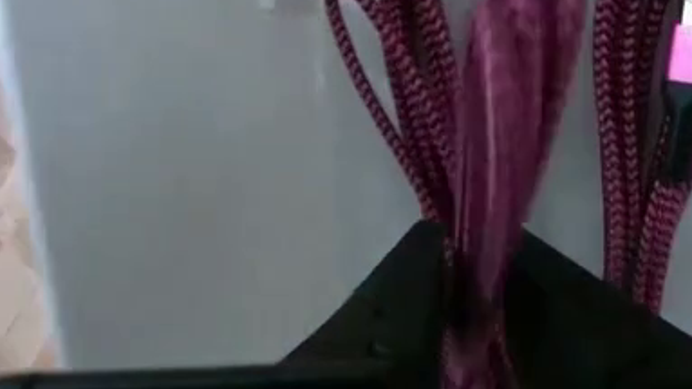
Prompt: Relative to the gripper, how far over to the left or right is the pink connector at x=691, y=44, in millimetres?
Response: 39 millimeters right.

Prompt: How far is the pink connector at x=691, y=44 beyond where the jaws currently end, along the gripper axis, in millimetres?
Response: Approx. 10 millimeters.

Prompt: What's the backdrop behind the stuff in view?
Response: A smooth, pale grey panel or surface.

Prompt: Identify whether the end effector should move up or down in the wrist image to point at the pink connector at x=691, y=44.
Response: Up.

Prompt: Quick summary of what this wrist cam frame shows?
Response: A close-up of dark red braided cords hanging in front of a pale grey panel, with dark gripper parts at the bottom and a blurry bundle of cord between them.

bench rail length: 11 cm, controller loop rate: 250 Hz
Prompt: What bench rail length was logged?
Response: 11 cm

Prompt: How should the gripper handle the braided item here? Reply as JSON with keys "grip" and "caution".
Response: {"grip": "close gently around the bundle, keeping the strands together", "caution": "move slowly so it doesn't snag or pull on neighbouring strands"}

